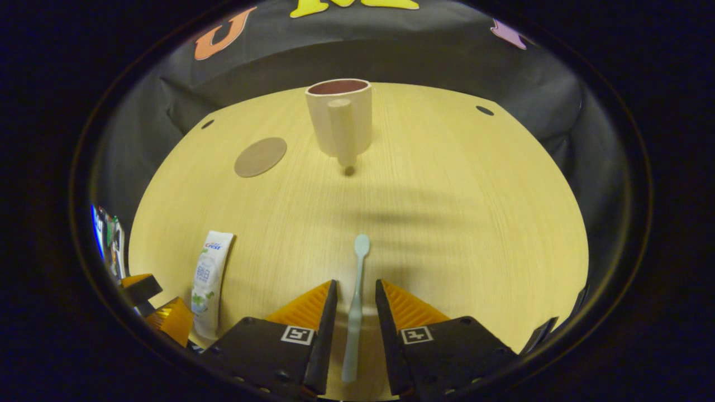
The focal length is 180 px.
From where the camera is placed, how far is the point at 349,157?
0.190 meters

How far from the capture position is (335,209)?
19.1 centimetres

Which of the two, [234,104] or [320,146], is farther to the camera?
[234,104]

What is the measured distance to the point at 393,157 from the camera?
0.224 metres

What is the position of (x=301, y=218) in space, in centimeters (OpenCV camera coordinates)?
(-5.6, -0.1, 18.8)

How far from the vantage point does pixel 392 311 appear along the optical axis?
0.096 metres

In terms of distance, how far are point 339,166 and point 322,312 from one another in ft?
0.609

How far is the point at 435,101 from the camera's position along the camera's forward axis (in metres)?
0.317

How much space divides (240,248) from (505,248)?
297 mm

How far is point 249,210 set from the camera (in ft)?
0.650

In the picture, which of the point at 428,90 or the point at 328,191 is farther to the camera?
the point at 428,90

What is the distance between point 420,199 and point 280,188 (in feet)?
0.536

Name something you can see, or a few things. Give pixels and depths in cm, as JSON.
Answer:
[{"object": "toothpaste", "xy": [208, 282], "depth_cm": 14.0}, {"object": "coaster", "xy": [260, 157], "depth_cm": 24.6}, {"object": "toothbrush", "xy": [354, 313], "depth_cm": 13.5}, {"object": "table", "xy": [474, 223], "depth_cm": 17.1}, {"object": "cup", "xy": [339, 116], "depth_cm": 14.3}]

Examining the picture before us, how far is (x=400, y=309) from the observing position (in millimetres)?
99

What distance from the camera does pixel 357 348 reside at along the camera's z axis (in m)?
0.118

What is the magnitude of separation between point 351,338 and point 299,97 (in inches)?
21.38

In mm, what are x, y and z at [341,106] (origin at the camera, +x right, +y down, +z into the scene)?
(-12, -111, 132)
